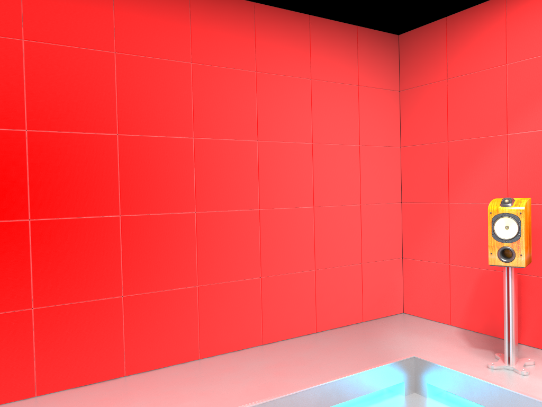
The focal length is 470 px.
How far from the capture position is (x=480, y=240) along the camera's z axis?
359 centimetres

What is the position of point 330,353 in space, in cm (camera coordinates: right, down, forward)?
(41, 104, 324)

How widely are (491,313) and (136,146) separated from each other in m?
2.83

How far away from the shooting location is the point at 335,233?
382 cm

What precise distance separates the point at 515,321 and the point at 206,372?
1.95 metres

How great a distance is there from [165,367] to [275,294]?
93 cm

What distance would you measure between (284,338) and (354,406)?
0.76 metres

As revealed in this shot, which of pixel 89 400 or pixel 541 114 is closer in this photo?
pixel 89 400

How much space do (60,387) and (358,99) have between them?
301 cm

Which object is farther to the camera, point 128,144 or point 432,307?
point 432,307

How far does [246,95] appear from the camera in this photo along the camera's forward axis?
11.0 ft

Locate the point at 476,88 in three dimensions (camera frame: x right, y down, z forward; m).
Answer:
(1.56, -0.88, 3.58)

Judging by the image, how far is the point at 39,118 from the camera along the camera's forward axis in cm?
265

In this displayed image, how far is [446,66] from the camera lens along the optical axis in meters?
3.79

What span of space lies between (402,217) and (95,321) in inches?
107

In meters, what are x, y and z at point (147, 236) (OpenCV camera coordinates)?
(-0.78, 0.21, 2.99)

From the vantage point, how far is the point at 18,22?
2.59 meters

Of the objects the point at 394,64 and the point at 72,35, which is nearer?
the point at 72,35

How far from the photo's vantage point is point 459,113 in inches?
146

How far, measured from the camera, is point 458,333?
143 inches

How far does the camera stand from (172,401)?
2.55 m

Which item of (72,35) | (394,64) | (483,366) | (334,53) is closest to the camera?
(72,35)

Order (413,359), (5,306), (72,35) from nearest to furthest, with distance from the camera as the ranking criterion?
(5,306), (72,35), (413,359)
